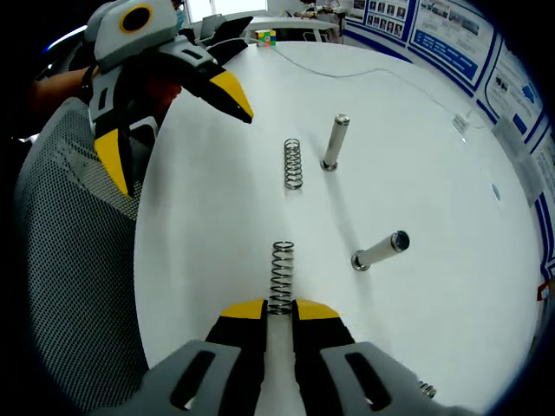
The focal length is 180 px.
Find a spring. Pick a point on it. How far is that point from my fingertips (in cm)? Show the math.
Where the fingertips would meet: pixel (286, 297), depth ≈ 12.5 cm
Spring: pixel (279, 277), depth ≈ 12.6 cm
Ahead = object depth - fingertip depth = 12.6 - 12.5 = 0.1 cm
Right of the fingertips ≈ -0.5 cm
Down from the fingertips ≈ -1.6 cm
Distance = sqrt(ahead^2 + right^2 + down^2) = sqrt(0.1^2 + (-0.5)^2 + (-1.6)^2) = 1.7 cm
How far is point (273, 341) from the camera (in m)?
0.106
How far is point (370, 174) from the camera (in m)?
0.164
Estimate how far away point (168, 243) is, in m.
0.137
